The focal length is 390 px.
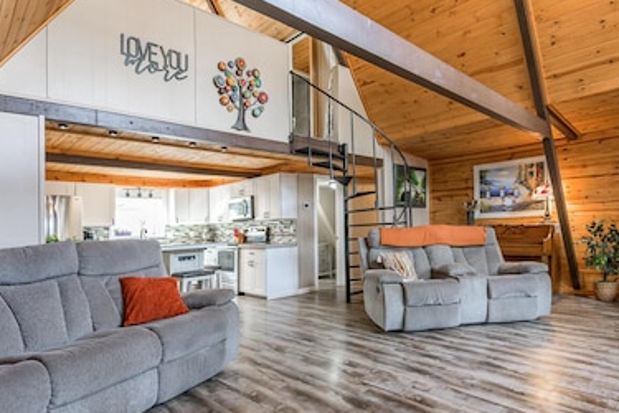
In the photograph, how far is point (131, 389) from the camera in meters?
2.16

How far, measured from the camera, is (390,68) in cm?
298

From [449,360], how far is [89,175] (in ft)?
19.9

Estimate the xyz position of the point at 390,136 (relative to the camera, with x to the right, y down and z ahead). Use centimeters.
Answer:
(137, -112, 653)

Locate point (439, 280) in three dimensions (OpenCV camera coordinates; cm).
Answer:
(144, 82, 412)

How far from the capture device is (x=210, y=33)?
4906 mm

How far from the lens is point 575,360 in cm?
281

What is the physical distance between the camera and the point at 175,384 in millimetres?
2427

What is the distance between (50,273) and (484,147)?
6.23m

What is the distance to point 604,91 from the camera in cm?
424

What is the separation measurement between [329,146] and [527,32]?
2.78 metres

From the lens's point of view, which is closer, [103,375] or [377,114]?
[103,375]

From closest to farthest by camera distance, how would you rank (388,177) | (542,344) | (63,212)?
1. (542,344)
2. (63,212)
3. (388,177)

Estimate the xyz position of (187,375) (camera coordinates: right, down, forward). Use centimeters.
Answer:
(-78, 111, 251)

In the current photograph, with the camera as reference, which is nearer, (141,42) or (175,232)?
(141,42)

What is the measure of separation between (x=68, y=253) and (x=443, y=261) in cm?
374

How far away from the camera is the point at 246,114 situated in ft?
16.6

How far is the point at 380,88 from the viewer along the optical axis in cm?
589

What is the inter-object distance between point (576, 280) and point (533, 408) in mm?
4515

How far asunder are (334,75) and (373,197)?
7.25 feet

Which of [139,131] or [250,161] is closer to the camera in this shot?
[139,131]

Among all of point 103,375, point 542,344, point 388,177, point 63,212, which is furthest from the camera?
point 388,177

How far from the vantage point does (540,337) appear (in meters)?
3.45
